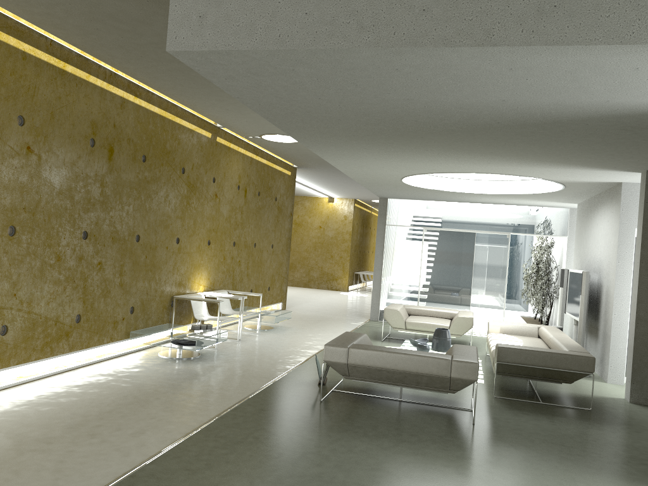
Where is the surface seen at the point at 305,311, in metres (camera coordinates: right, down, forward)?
(-0.42, 1.59, 12.96)

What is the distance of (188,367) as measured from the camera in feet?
21.4

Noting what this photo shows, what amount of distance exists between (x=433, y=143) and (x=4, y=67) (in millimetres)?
4101

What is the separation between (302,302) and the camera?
14.9m

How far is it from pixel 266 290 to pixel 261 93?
7.61m

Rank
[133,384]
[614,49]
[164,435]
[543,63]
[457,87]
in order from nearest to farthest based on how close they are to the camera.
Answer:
[614,49]
[543,63]
[457,87]
[164,435]
[133,384]

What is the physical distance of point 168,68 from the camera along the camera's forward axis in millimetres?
5992

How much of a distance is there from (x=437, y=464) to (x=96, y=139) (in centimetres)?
474

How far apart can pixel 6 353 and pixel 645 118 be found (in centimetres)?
576

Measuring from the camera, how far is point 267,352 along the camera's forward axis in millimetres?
7831

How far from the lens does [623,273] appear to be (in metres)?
7.49

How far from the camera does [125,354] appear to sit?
6970 millimetres

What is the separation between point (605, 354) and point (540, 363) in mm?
2206

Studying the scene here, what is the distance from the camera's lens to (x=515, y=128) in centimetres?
497

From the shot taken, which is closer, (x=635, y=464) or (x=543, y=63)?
(x=543, y=63)

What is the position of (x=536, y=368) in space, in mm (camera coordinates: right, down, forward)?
(2344, 1383, 6177)

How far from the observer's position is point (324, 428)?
186 inches

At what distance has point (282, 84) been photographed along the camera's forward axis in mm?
4155

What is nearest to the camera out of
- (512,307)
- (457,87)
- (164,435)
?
(457,87)

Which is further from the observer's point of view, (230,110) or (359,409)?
(230,110)

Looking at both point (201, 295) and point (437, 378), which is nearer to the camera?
point (437, 378)

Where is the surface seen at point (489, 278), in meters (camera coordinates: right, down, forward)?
(3.45, 0.74, 11.69)

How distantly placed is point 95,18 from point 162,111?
260 cm
